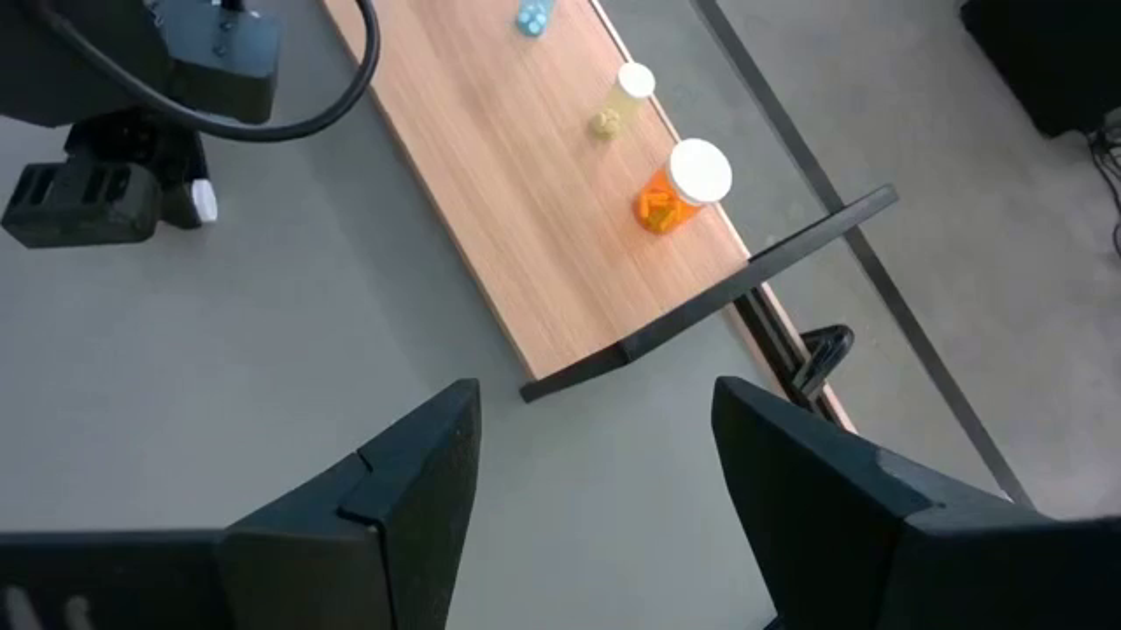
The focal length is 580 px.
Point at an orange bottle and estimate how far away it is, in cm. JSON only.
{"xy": [690, 182], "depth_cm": 36.2}
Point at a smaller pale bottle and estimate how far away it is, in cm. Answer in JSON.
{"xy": [633, 88], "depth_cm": 37.4}
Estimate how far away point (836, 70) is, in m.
1.773
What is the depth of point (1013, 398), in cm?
162.5
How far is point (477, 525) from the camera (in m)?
0.378
